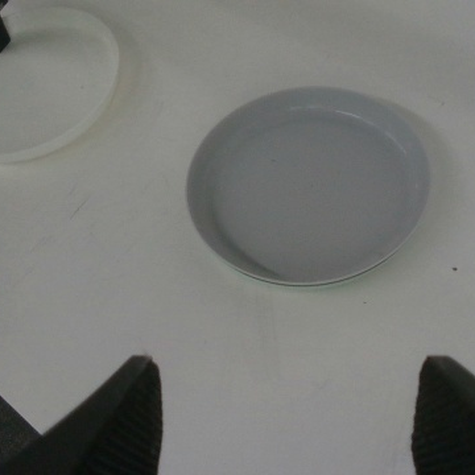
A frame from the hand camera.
For the fingertips to be even with the grey-blue bowl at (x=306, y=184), the arm must advance 35cm.
The left/right displacement of the grey-blue bowl relative to the tool tip is 3cm right.
